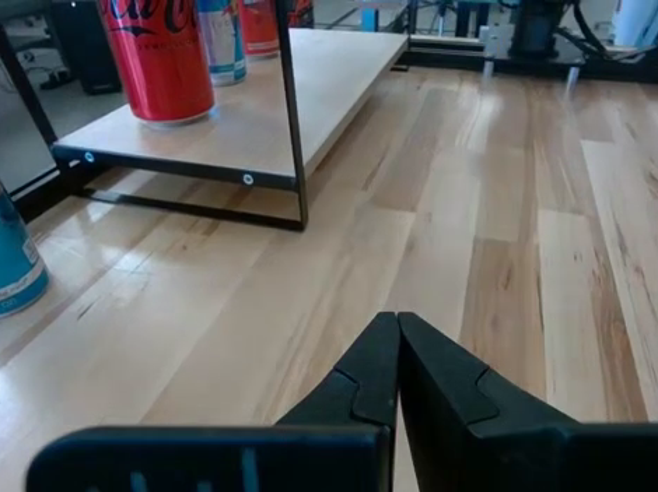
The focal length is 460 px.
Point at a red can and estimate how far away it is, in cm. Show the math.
Pixel: (150, 25)
Edge pixels: (118, 66), (202, 49)
Size in the image = √((202 − 118)² + (66 − 49)²) = 86 px
Actual size ≈ 6.2 cm
Depth = focal length × actual size / size in the image = 460 × 6.2 / 86 = 33.2 cm
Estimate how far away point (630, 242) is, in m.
0.31
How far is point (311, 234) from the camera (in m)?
0.32
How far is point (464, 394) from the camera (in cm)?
6.6
